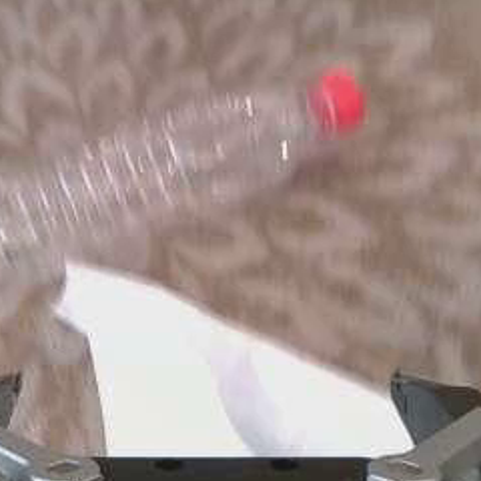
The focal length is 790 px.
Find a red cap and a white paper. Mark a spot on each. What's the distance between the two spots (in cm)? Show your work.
Red cap: at (335, 99), depth ~ 40.8 cm
White paper: at (193, 385), depth ~ 34.3 cm
Gap across the image ~ 15.4 cm
Depth gap = 40.8 - 34.3 = 6.5 cm
Distance = sqrt(gap across the image**2 + depth gap**2) = sqrt(15.4**2 + 6.5**2) = 16.7 cm
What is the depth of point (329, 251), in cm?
39.9
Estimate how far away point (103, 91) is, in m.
0.505
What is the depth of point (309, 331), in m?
0.372
